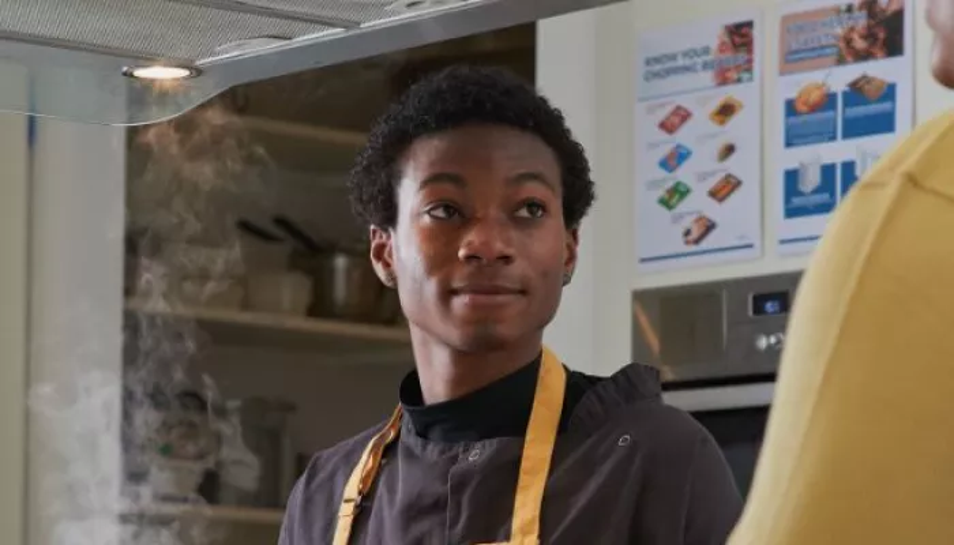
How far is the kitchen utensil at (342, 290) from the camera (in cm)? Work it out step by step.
Endpoints: (292, 262), (369, 262)
Real size ≈ 14.6 cm
Apparent size = 369 − 292 = 77 px
Focal length ≈ 1960 px
Depth = focal length × real size ÷ apparent size = 1960 × 14.6 ÷ 77 = 371.6 cm
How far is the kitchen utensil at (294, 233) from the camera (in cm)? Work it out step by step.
Endpoints: (274, 215), (321, 252)
Real size ≈ 11.3 cm
Apparent size = √((321 − 274)² + (252 − 215)²) = 60 px
Depth = focal length × real size ÷ apparent size = 1960 × 11.3 ÷ 60 = 369.1 cm
